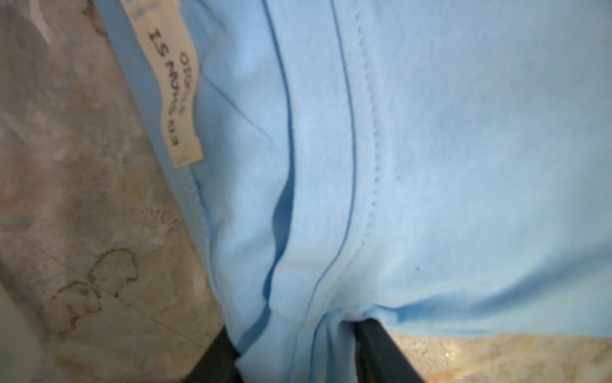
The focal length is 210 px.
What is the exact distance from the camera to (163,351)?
10.3cm

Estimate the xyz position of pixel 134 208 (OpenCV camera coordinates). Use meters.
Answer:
(-0.067, 0.006, 0.084)

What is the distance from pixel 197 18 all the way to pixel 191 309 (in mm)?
104

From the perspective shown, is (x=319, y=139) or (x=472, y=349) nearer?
(x=319, y=139)

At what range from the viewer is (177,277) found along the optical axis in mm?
92

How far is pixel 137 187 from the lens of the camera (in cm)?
8.2

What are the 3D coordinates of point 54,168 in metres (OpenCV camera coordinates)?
(-0.093, -0.009, 0.080)

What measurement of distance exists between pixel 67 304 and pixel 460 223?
16.1cm

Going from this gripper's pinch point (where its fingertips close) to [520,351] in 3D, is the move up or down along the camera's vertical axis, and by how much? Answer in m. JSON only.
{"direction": "down", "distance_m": 0.024}

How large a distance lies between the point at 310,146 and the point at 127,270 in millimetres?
94

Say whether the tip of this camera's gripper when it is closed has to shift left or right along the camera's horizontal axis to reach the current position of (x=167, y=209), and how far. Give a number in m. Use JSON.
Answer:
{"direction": "left", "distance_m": 0.054}

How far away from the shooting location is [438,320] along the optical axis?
87mm

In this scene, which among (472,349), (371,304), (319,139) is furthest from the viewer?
(472,349)

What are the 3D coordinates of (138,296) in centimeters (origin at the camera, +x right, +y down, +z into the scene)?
(-7.3, 4.3, 9.5)

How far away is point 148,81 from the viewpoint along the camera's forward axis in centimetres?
6.9

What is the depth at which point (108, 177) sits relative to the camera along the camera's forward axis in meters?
0.081

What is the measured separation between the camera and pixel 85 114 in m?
0.075

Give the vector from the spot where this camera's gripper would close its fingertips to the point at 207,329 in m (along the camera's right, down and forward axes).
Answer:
(-0.045, 0.009, 0.004)

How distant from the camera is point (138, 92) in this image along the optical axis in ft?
0.235

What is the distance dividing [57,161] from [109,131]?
2.4cm

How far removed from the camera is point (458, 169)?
62 millimetres

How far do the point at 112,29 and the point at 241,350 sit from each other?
0.104m

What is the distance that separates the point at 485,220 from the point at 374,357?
52 mm

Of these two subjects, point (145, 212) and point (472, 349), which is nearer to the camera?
point (145, 212)

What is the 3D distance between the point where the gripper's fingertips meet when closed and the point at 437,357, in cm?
7.3

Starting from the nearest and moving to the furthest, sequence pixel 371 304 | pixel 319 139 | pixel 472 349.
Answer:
pixel 319 139 < pixel 371 304 < pixel 472 349
